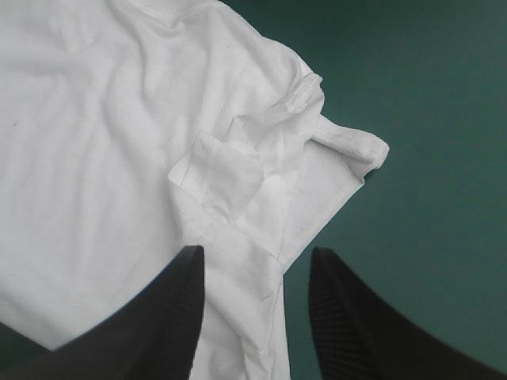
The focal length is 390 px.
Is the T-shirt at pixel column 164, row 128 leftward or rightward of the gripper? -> left
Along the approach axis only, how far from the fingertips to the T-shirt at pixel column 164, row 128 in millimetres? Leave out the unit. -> 241
